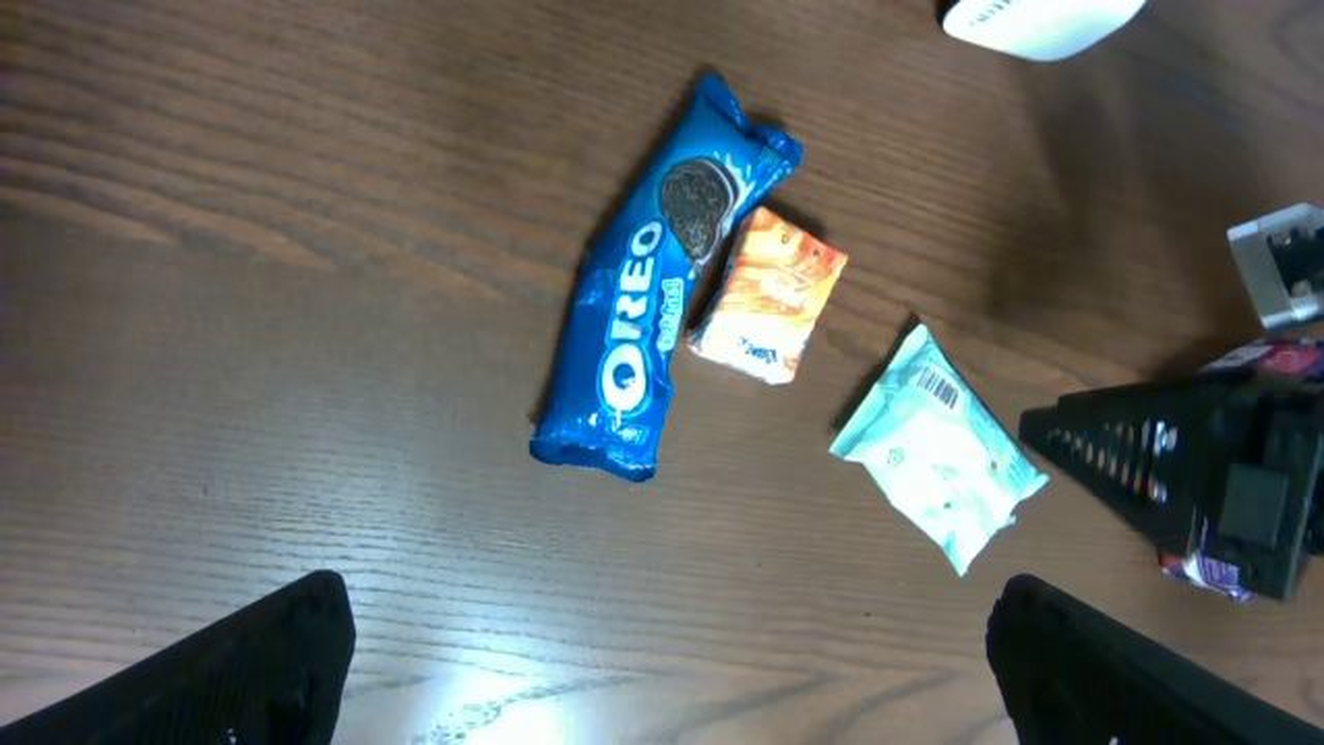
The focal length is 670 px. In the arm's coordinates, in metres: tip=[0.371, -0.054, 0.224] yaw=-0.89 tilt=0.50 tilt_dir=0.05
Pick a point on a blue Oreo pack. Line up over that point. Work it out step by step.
Blue Oreo pack: at (725, 162)
Where the gripper would land: (512, 417)
Error right in the picture: about 0.091 m
Error up in the picture: about 0.118 m
Picture right, in the arm's axes = (cos(yaw), sin(yaw)) = (cos(-0.89), sin(-0.89)) = (0.629, -0.777)
Picture up, in the arm's axes = (-sin(yaw), cos(yaw)) = (0.777, 0.629)
Move = error right * picture right + error up * picture up = 0.091 * (0.629, -0.777) + 0.118 * (0.777, 0.629) = (0.149, 0.004) m
Target = tip + move = (0.371, -0.054) + (0.149, 0.004) = (0.520, -0.050) m
Distance to move = sqrt(0.149^2 + 0.004^2) = 0.149 m
Lined up before moving (within 0.02 m)? 0.149 >= 0.02, so no
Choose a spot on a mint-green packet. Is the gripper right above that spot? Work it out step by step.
Mint-green packet: at (954, 472)
Where the gripper would land: (512, 417)
Error right in the picture: about 0.249 m
Error up in the picture: about -0.039 m
Picture right, in the arm's axes = (cos(yaw), sin(yaw)) = (cos(-0.89), sin(-0.89)) = (0.629, -0.777)
Picture up, in the arm's axes = (-sin(yaw), cos(yaw)) = (0.777, 0.629)
Move = error right * picture right + error up * picture up = 0.249 * (0.629, -0.777) + (-0.039) * (0.777, 0.629) = (0.126, -0.218) m
Target = tip + move = (0.371, -0.054) + (0.126, -0.218) = (0.497, -0.272) m
Distance to move = sqrt(0.126^2 + (-0.218)^2) = 0.252 m
Lined up (within 0.02 m)? 0.252 >= 0.02, so no
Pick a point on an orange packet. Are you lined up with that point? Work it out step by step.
Orange packet: at (783, 267)
Where the gripper would land: (512, 417)
Error right in the picture: about 0.121 m
Error up in the picture: about 0.071 m
Picture right, in the arm's axes = (cos(yaw), sin(yaw)) = (cos(-0.89), sin(-0.89)) = (0.629, -0.777)
Picture up, in the arm's axes = (-sin(yaw), cos(yaw)) = (0.777, 0.629)
Move = error right * picture right + error up * picture up = 0.121 * (0.629, -0.777) + 0.071 * (0.777, 0.629) = (0.131, -0.049) m
Target = tip + move = (0.371, -0.054) + (0.131, -0.049) = (0.502, -0.103) m
Distance to move = sqrt(0.131^2 + (-0.049)^2) = 0.140 m
Lined up (within 0.02 m)? 0.140 >= 0.02, so no
